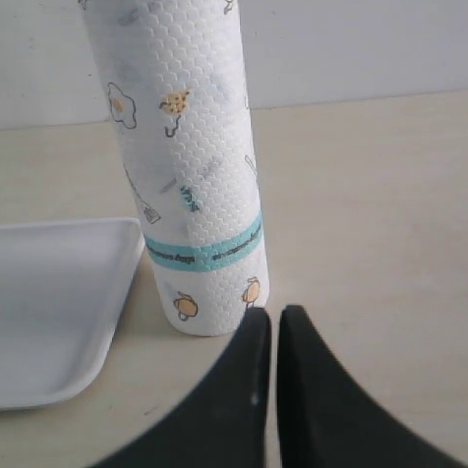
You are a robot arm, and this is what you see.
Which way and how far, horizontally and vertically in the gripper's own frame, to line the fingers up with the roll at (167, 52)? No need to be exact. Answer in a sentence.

In the end effector's frame, pointing the fingers straight at the roll at (167, 52) calls for a shift of 5 centimetres to the left and 6 centimetres up.

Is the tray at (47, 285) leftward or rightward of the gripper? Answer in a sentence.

Relative to the gripper, the tray is on the left.

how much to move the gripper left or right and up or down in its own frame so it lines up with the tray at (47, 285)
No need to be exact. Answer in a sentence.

The sideways and vertical offset from the gripper's axis to the tray at (47, 285) is 19 centimetres to the left and 13 centimetres down.

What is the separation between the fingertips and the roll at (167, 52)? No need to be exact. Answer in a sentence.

The roll is located 17 centimetres from the end effector's fingertips.

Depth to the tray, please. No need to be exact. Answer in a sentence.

From where the picture was taken, the tray is about 41 centimetres away.

